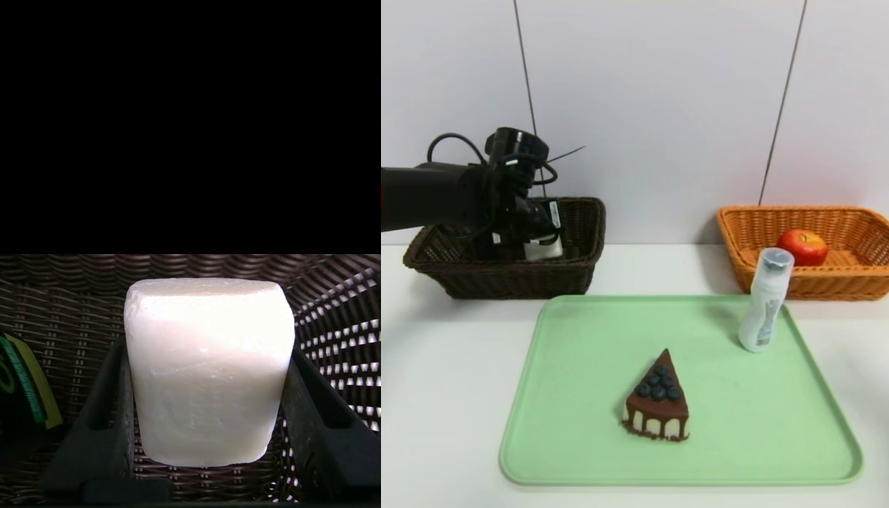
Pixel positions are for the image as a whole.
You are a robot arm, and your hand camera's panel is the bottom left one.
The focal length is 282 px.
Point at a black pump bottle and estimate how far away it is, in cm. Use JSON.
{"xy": [5, 386], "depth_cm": 11.7}
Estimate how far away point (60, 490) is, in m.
0.067
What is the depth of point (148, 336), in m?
0.103
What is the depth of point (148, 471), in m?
0.188
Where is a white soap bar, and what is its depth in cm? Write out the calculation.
Location: (209, 368)
Edge pixels: (131, 372), (286, 372)
Size in pixels = 286 - 131 = 155 px
Real size ≈ 6.2 cm
Depth = focal length × real size / size in pixels = 282 × 6.2 / 155 = 11.3 cm
